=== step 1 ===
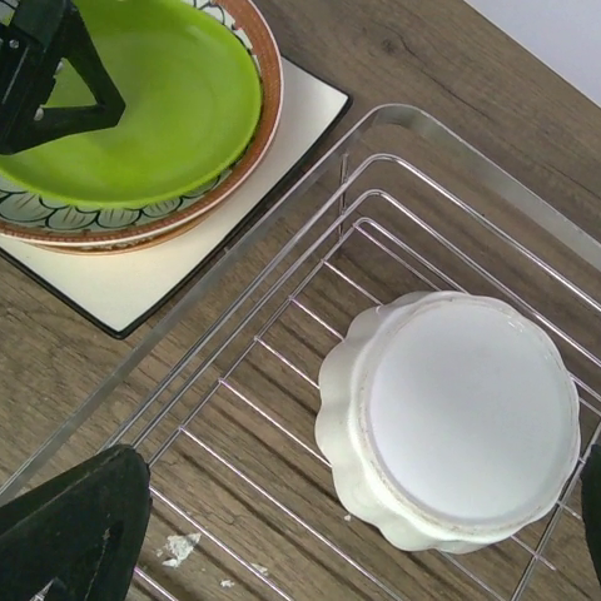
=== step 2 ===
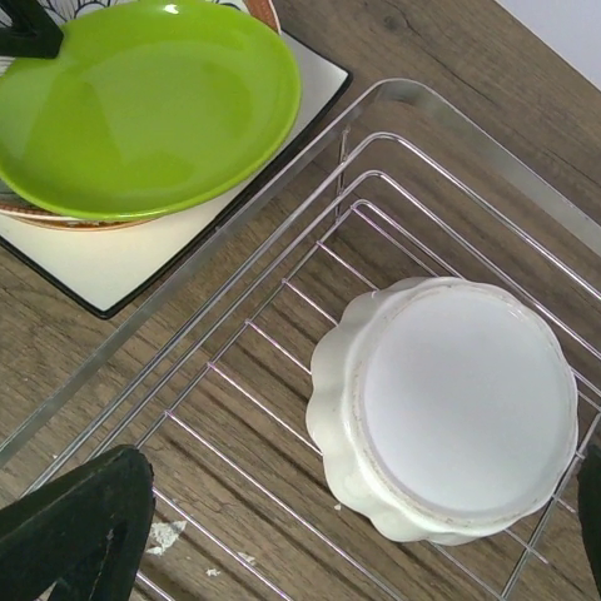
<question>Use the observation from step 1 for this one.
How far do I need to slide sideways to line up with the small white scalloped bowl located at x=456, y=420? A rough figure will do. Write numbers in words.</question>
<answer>Right by four centimetres</answer>
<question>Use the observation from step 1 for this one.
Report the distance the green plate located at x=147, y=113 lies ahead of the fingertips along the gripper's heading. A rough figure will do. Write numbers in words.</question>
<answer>Twenty-three centimetres</answer>
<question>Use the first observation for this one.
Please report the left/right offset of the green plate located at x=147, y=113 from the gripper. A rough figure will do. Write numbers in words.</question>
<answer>Left by thirteen centimetres</answer>
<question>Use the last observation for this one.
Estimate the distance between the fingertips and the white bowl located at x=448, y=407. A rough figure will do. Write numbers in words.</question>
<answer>Thirteen centimetres</answer>
